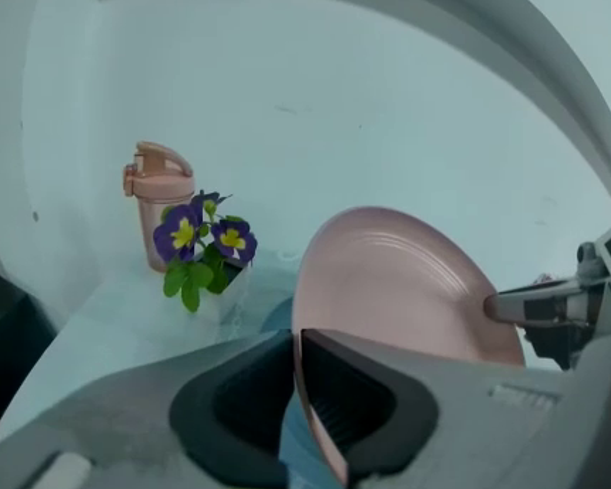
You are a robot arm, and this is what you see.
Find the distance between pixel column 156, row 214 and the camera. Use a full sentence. From where the picture was taken, pixel column 156, row 214 is about 24.1 centimetres away.
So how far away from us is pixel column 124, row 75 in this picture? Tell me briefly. The depth of pixel column 124, row 75 is 31.5 centimetres.
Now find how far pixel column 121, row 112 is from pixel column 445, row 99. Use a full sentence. Going straight from pixel column 445, row 99 to pixel column 121, row 112 covers 81.5 centimetres.
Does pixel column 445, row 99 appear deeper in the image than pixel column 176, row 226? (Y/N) Y
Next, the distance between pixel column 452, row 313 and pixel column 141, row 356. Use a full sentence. Taking depth into account, pixel column 452, row 313 and pixel column 141, row 356 are 32.5 centimetres apart.
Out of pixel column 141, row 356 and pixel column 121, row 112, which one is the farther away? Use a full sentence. Given pixel column 141, row 356 and pixel column 121, row 112, the farther one from the lens is pixel column 121, row 112.
